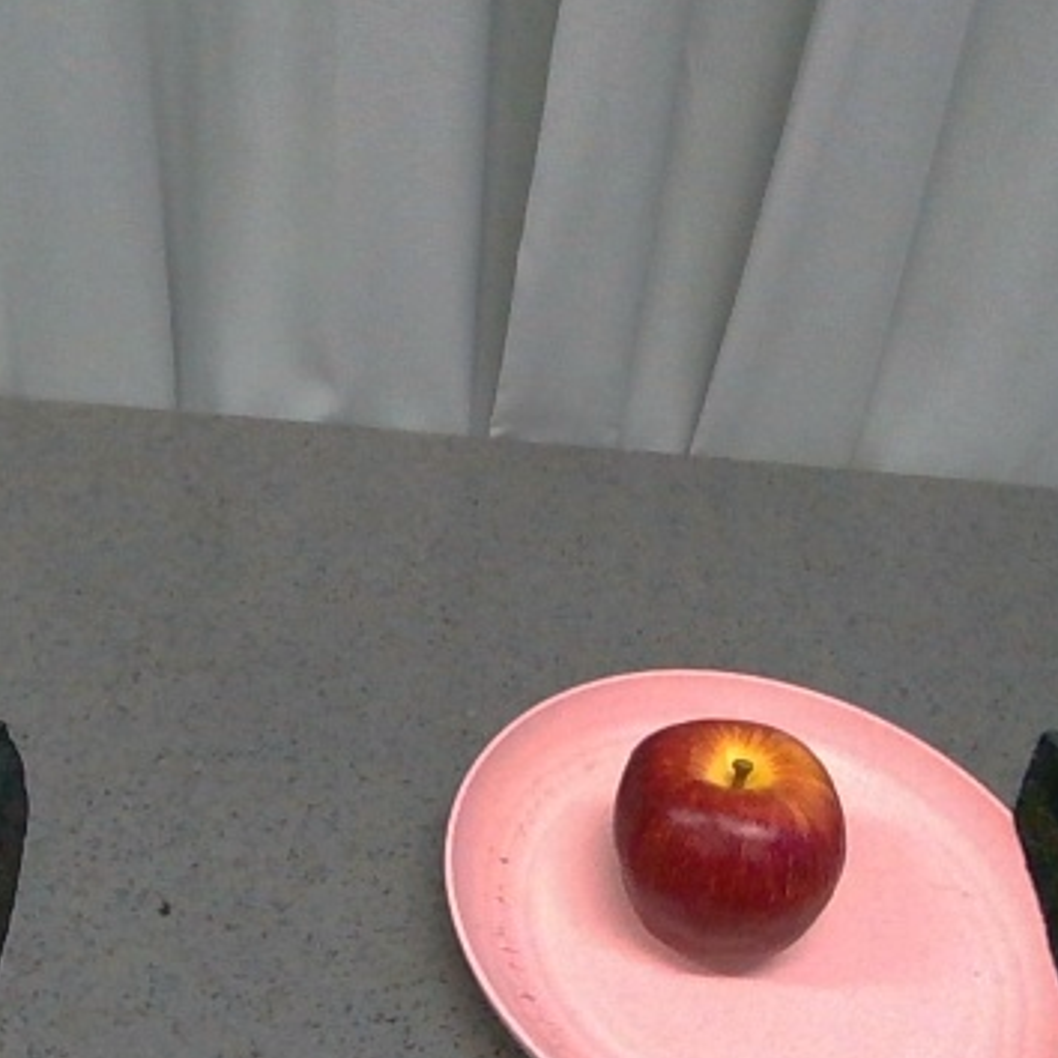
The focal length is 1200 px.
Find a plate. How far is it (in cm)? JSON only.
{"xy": [898, 1056], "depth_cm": 39.4}
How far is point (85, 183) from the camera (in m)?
0.687
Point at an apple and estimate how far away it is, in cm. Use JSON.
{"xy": [733, 838], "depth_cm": 38.3}
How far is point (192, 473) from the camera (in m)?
0.698
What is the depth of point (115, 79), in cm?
65.2
